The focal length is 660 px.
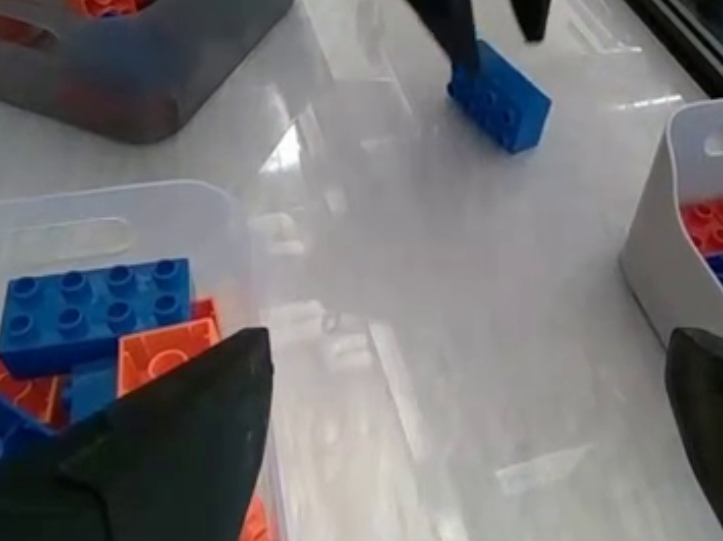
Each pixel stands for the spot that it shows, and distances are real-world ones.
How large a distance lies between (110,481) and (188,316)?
0.600 feet

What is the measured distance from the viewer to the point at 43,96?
359mm

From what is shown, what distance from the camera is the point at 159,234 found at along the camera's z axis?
0.328 metres

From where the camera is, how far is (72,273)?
249 millimetres

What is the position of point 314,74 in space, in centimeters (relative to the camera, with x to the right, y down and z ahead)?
(-2.8, -12.2, 41.1)

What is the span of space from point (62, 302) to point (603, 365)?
22.0cm

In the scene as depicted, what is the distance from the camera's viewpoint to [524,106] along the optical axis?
0.346 meters

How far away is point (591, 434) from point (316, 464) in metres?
0.112

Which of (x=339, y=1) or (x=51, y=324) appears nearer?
(x=51, y=324)

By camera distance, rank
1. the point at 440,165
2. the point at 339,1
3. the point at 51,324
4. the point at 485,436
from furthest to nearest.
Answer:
the point at 339,1, the point at 440,165, the point at 485,436, the point at 51,324

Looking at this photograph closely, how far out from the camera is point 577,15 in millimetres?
463

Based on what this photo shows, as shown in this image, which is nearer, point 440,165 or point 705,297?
point 705,297

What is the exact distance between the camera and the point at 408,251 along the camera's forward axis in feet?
1.067

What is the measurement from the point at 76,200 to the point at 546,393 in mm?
240

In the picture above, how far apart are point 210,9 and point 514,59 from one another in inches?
7.72

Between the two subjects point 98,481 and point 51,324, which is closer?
point 98,481

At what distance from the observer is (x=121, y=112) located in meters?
0.344

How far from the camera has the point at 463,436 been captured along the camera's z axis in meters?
0.266

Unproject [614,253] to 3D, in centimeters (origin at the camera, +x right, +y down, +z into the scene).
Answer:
(12.8, -0.9, 32.6)

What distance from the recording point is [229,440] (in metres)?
0.088

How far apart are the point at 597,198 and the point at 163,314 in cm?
23.3

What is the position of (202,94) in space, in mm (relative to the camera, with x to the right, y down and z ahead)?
(-89, -100, 378)

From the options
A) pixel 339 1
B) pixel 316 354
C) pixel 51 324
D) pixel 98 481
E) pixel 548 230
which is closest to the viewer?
pixel 98 481
